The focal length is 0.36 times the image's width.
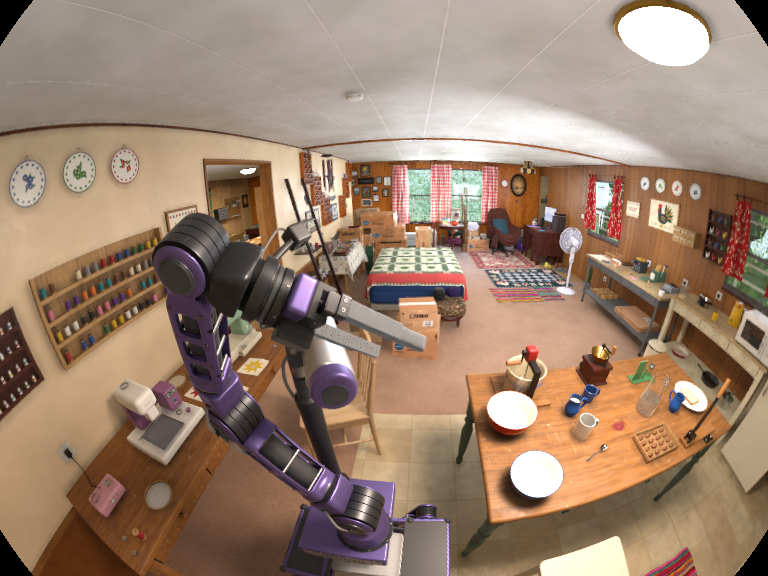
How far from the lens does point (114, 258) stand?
90.2 centimetres

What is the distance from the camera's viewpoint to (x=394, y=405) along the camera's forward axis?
2.125 metres

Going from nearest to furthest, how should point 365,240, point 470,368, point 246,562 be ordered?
point 246,562 < point 470,368 < point 365,240

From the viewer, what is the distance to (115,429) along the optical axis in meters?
0.784

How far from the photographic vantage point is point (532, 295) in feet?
13.006

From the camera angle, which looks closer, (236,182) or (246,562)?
(246,562)

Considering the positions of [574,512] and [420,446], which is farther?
[420,446]

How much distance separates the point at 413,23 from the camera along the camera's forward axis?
1.956 feet

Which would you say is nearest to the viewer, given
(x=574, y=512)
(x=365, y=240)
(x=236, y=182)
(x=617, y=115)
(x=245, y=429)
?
(x=245, y=429)

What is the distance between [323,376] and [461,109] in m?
2.074

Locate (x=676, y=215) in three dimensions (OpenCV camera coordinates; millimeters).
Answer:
(3648, -904, 1906)

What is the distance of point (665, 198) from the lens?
2070 millimetres

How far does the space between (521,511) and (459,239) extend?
20.735 ft

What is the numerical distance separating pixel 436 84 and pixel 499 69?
1.312ft

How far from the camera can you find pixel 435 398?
217.1cm

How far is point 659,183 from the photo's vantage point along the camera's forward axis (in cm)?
211.7

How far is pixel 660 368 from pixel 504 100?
1.982 metres

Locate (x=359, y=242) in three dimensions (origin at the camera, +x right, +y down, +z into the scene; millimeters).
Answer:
(-429, -797, 4734)

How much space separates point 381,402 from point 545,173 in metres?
6.699

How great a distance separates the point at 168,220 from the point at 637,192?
17.522 ft

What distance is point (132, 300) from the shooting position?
39.25 inches

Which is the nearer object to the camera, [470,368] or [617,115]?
[617,115]

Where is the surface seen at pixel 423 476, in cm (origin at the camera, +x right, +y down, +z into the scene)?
(25.7, 122.8, 147.7)
